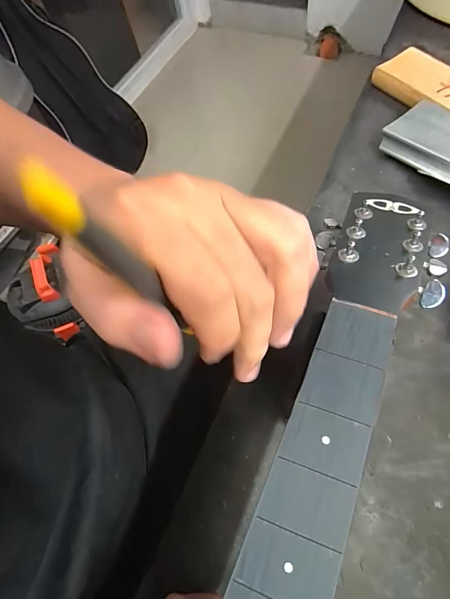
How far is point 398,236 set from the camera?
263mm

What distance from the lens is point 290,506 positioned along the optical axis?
0.491 ft

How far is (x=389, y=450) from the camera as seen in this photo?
25.1 centimetres

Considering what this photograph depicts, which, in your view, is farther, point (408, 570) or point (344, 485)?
point (408, 570)

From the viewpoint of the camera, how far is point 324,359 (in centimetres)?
18.7

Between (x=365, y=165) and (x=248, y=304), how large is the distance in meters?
0.372

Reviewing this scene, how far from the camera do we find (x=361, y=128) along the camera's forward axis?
474 mm

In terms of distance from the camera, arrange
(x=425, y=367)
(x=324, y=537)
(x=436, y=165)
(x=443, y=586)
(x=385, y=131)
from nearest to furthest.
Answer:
(x=324, y=537)
(x=443, y=586)
(x=425, y=367)
(x=436, y=165)
(x=385, y=131)

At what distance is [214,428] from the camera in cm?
28.9

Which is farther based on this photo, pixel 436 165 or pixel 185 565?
pixel 436 165

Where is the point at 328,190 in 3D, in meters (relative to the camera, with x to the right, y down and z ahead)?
(0.134, -0.130, 0.422)

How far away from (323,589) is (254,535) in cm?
3.8

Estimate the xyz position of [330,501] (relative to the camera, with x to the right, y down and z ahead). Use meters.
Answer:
(0.054, 0.103, 0.147)

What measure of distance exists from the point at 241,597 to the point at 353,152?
485 mm

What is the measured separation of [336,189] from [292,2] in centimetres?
217.9

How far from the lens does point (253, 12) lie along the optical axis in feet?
6.920

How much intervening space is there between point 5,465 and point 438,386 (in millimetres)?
336

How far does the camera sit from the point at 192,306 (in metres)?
0.129

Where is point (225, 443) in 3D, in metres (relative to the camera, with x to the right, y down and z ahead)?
(0.003, 0.133, 0.280)

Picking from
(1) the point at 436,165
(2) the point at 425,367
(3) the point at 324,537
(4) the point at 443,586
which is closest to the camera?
(3) the point at 324,537

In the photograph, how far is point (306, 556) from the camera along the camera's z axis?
0.447 ft

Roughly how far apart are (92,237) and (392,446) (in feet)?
0.908
